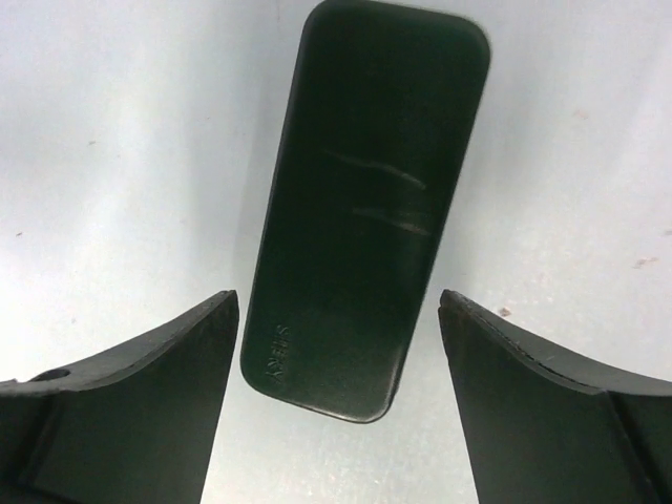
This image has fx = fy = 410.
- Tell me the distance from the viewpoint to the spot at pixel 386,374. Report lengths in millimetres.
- Roughly 170 millimetres from the viewpoint.
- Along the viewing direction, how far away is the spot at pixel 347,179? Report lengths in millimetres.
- The spot at pixel 347,179 sits about 159 millimetres away.
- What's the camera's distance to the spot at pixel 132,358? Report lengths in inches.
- It's roughly 3.4 inches from the lens.
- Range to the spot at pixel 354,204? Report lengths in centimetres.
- I'd estimate 16.0 centimetres.
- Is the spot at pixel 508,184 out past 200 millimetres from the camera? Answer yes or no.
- no
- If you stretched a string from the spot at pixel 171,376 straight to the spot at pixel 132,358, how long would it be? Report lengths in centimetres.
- ~1.1 centimetres
